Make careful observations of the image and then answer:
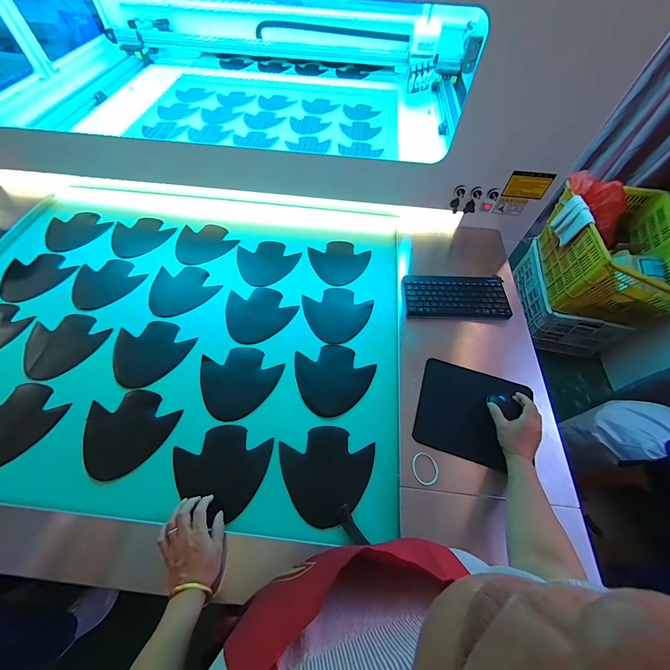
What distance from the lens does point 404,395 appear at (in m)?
0.685

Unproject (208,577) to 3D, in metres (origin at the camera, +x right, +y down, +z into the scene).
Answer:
(-0.202, 0.387, 0.462)

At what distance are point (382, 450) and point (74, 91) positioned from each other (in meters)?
2.188

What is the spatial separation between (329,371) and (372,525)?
33.4 centimetres

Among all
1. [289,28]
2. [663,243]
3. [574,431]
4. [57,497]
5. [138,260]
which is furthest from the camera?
[289,28]

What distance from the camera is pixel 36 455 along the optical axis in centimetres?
59.2

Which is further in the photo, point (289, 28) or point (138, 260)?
point (289, 28)

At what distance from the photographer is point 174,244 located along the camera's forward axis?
94.8cm

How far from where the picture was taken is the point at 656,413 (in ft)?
3.405

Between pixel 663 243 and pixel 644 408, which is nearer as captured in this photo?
pixel 644 408

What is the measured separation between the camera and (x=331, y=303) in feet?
2.760

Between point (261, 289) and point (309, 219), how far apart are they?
0.411 metres

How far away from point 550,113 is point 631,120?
1.485 meters

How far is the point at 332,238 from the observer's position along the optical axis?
972mm

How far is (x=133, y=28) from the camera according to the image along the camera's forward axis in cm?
174.0

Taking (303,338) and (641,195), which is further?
(641,195)

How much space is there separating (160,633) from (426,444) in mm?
509

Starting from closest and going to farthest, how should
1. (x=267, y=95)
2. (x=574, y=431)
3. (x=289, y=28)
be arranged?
1. (x=574, y=431)
2. (x=267, y=95)
3. (x=289, y=28)

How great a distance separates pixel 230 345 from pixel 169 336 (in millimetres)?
170

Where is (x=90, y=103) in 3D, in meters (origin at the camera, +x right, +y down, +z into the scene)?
(-1.217, -1.150, 1.437)

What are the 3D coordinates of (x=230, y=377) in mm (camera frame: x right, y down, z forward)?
(-254, 103, 704)

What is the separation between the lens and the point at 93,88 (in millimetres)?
1495

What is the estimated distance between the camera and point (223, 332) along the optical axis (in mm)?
770
